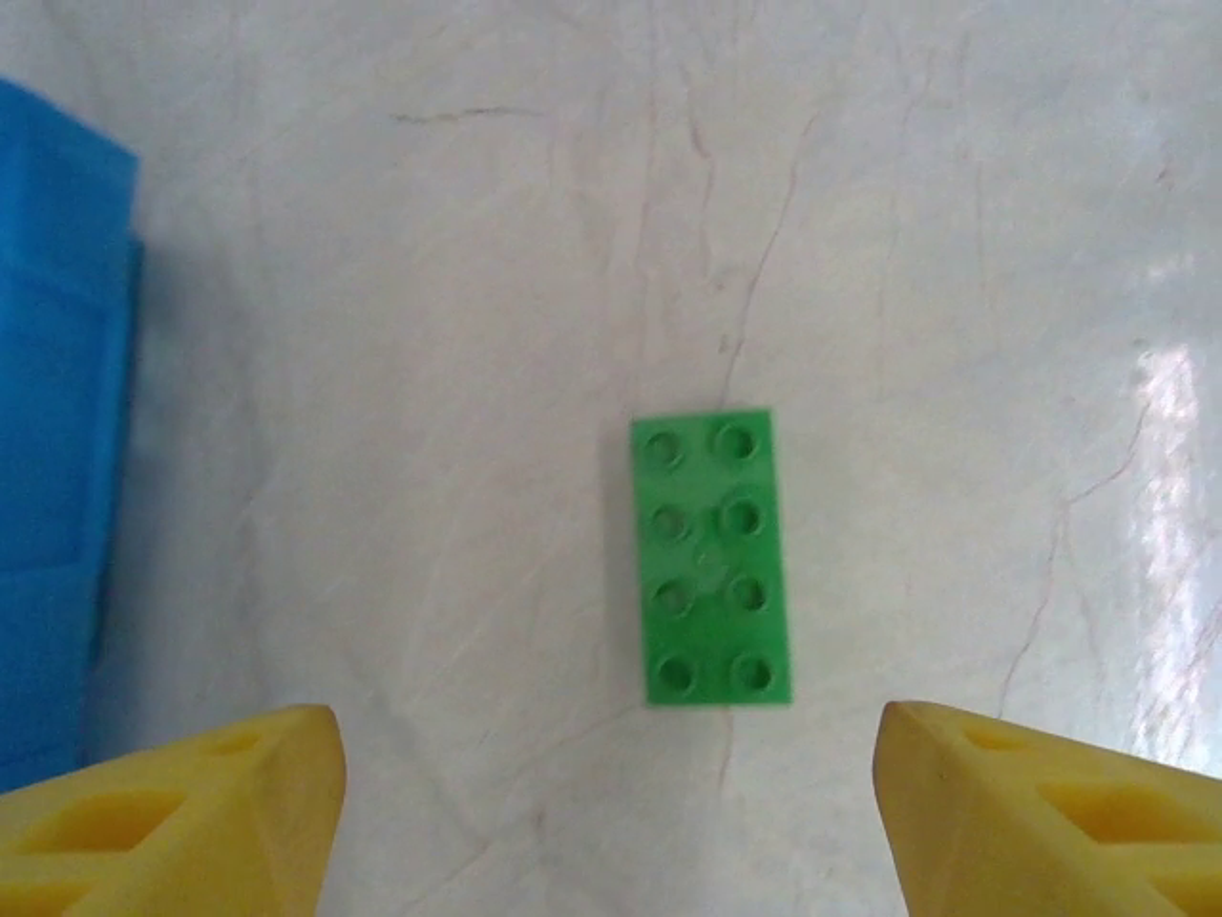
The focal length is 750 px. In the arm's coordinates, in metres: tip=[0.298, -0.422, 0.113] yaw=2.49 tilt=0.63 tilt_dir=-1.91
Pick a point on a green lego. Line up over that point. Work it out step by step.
Green lego: pixel (711, 558)
Going straight down, the gripper lands at: (675, 669)
Error right in the picture ≈ 0.009 m
Error up in the picture ≈ 0.023 m
Picture right, in the arm's axes = (cos(yaw), sin(yaw)) = (cos(2.49), sin(2.49)) = (-0.795, 0.606)
Picture up, in the arm's axes = (-sin(yaw), cos(yaw)) = (-0.606, -0.795)
Move = error right × picture right + error up × picture up = 0.009 × (-0.795, 0.606) + 0.023 × (-0.606, -0.795) = (-0.021, -0.013) m
Target = tip + move = (0.298, -0.422) + (-0.021, -0.013) = (0.277, -0.435) m
Length of the move = √((-0.021)² + (-0.013)²) = 0.025 m
Lined up before moving (within 0.02 m)? 0.025 ≥ 0.02, so no
